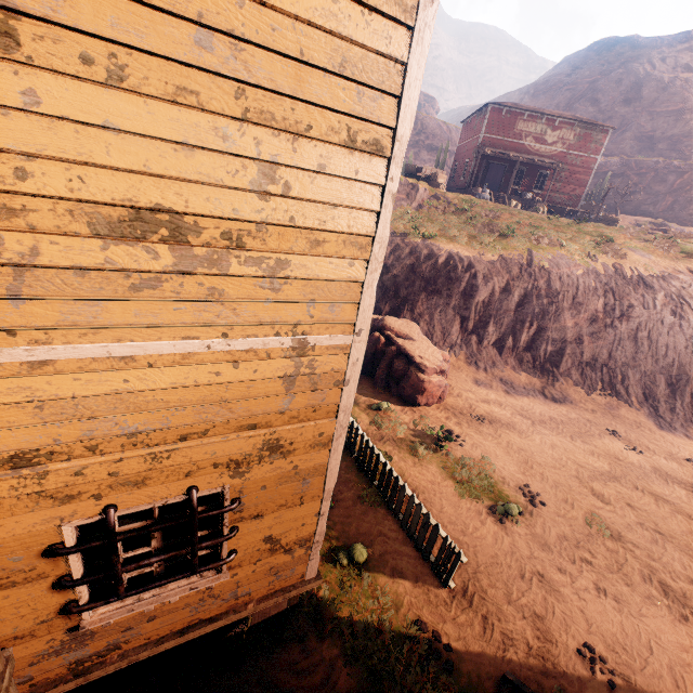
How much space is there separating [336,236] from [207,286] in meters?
1.16

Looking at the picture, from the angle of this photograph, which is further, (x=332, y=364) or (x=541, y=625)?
(x=541, y=625)

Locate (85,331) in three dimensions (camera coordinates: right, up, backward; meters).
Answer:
(-1.87, 0.10, -2.48)

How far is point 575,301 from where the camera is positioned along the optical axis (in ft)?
53.7

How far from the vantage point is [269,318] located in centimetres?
307

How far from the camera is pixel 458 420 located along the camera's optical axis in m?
11.8

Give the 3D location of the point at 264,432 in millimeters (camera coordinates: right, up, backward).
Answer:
(-853, -898, -3615)

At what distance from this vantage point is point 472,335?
1669 cm

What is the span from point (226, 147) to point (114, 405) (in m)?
2.16

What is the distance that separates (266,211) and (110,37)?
1.22 m

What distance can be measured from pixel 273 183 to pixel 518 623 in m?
7.94

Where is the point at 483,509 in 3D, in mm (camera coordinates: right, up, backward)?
(3295, -3920, -8336)

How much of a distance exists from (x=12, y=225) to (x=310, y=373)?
7.89 feet

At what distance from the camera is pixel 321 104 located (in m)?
2.51

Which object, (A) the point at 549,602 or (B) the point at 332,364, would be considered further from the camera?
(A) the point at 549,602

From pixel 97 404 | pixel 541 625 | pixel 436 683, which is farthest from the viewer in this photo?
pixel 541 625

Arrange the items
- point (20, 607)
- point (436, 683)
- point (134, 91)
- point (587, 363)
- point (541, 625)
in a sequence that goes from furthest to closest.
1. point (587, 363)
2. point (541, 625)
3. point (436, 683)
4. point (20, 607)
5. point (134, 91)

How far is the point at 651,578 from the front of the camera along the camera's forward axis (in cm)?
740

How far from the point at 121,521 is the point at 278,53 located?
428 cm

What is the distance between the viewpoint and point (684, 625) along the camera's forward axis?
6.62 meters

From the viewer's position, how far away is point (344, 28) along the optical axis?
2375 mm

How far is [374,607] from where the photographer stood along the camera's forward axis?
5.96m
